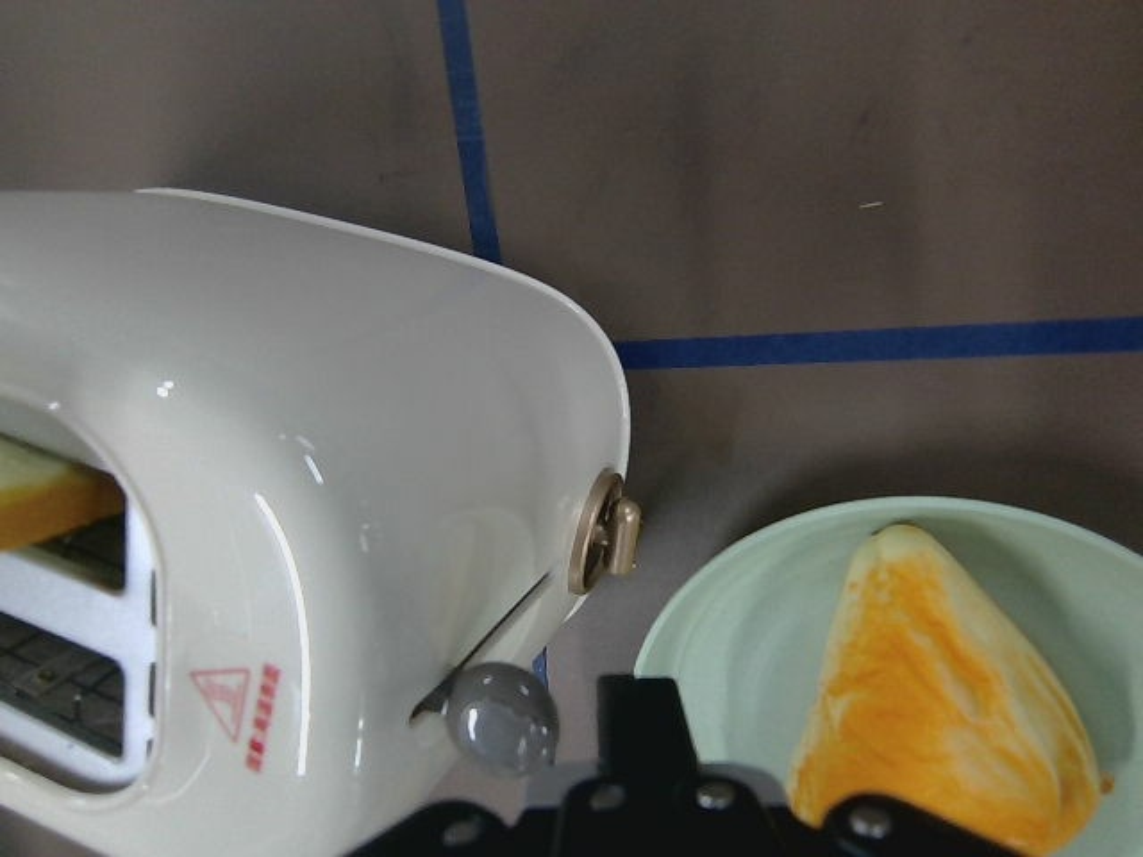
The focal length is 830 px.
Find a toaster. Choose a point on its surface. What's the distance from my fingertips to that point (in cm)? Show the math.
Where the fingertips would meet: at (638, 733), depth ≈ 16.0 cm
Toaster: at (359, 429), depth ≈ 15.2 cm
Forward = object depth - fingertip depth = 15.2 - 16.0 = -0.8 cm
Right of the fingertips ≈ -5.2 cm
Down from the fingertips ≈ -5.9 cm
Total distance = √(forward² + right² + down²) = √((-0.8)² + (-5.2)² + (-5.9)²) = 7.9 cm
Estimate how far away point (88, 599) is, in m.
0.168
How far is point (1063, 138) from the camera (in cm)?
22.2
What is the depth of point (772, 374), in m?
0.268
